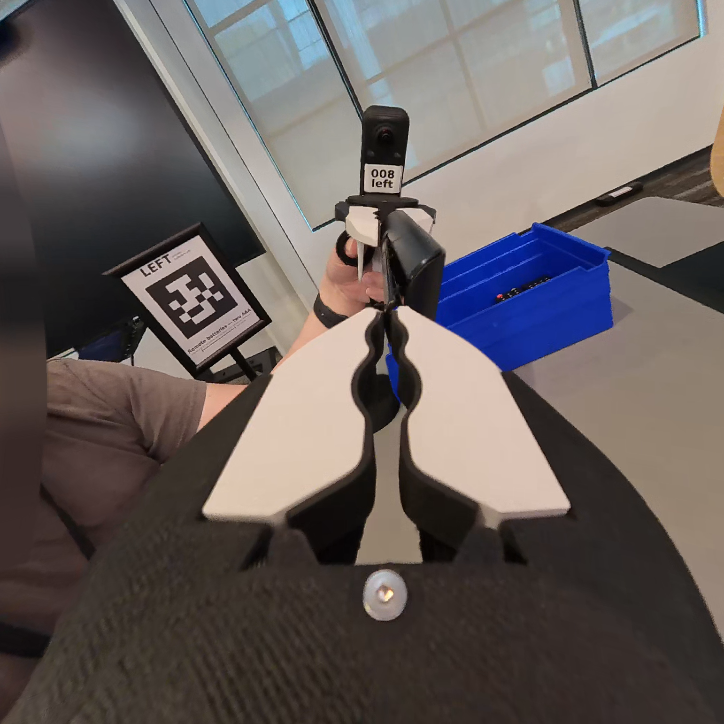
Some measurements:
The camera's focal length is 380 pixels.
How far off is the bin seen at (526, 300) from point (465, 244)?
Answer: Approx. 2.66 metres.
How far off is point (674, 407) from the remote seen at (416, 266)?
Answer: Approx. 0.32 metres.
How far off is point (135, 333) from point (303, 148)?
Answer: Approx. 1.79 metres.
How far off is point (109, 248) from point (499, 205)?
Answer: Approx. 2.45 metres.
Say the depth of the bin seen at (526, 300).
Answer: Approx. 0.41 metres.
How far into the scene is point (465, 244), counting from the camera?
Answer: Approx. 2.85 metres.
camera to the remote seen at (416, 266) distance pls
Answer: Approx. 0.16 metres.
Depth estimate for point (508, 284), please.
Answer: Approx. 0.60 metres.
